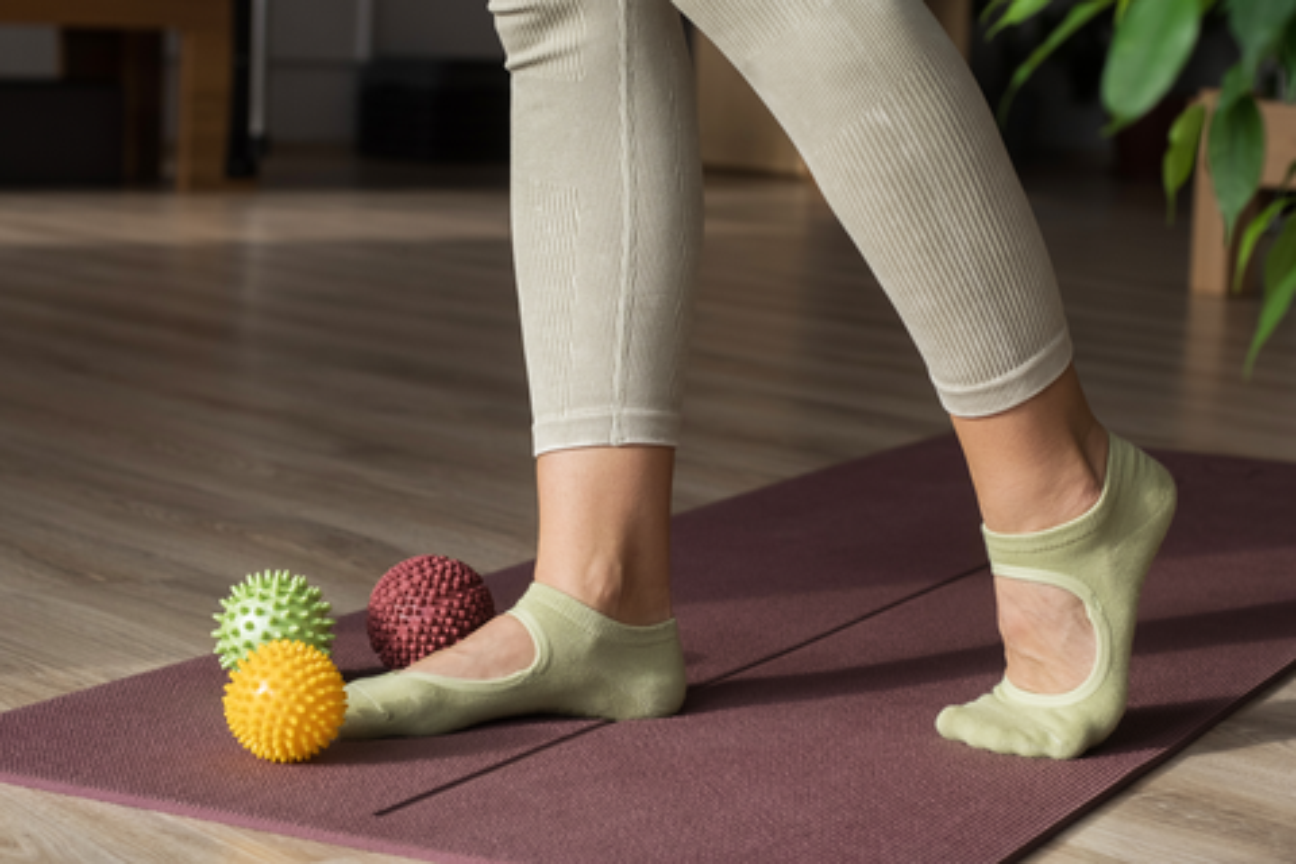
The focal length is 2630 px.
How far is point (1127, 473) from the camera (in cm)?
164.4
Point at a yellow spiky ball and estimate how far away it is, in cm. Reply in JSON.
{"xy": [284, 700], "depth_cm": 156.1}
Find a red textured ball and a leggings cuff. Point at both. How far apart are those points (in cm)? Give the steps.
Red textured ball: at (425, 608), depth: about 174.3 cm
Leggings cuff: at (606, 430), depth: about 165.6 cm
Difference in the image plane: about 16.9 cm
Depth difference = 174.3 - 165.6 = 8.7 cm
Distance = sqrt(difference in the image plane^2 + depth difference^2) = sqrt(16.9^2 + 8.7^2) = 19.0 cm
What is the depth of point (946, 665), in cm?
181.8
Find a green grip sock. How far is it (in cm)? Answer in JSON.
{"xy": [549, 684], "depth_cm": 167.0}
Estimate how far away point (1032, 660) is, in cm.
165.0
